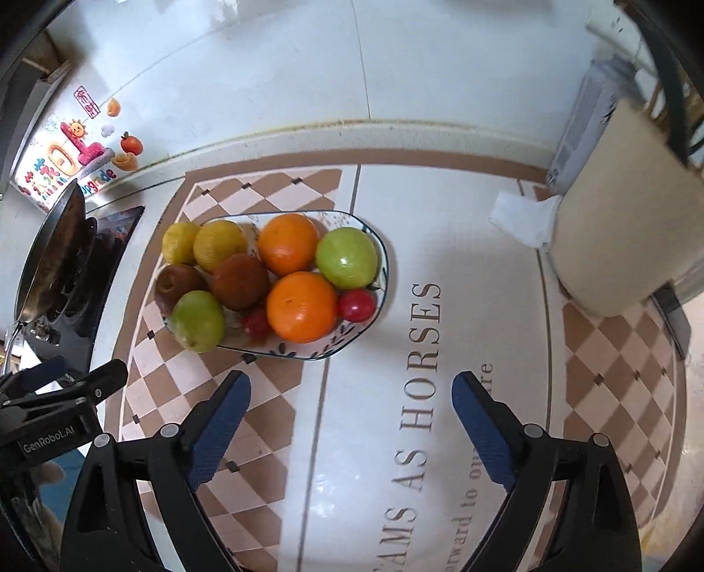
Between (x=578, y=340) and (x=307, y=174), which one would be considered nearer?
(x=578, y=340)

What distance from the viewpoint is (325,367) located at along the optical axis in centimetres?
24.9

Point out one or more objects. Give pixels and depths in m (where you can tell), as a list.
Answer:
- cream cylinder [616, 246]
- mat [264, 404]: 0.243 m

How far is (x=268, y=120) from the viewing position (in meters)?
0.322

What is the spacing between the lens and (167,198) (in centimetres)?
39.6

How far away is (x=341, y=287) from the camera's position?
0.233m

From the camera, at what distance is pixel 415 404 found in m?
0.225

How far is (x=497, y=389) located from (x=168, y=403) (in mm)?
360

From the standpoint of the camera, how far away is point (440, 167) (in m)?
0.322

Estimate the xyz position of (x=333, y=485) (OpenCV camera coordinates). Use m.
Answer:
(-0.015, 0.171, 0.206)

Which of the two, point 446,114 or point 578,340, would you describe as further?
point 446,114

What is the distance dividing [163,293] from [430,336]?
273 millimetres

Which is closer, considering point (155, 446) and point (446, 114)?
point (155, 446)

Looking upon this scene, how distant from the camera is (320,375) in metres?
0.247

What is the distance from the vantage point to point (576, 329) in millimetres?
219

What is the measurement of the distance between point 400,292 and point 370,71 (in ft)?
0.880

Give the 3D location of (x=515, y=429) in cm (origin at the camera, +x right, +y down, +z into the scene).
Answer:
(5.5, 4.4, 7.1)

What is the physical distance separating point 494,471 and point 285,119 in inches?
16.89
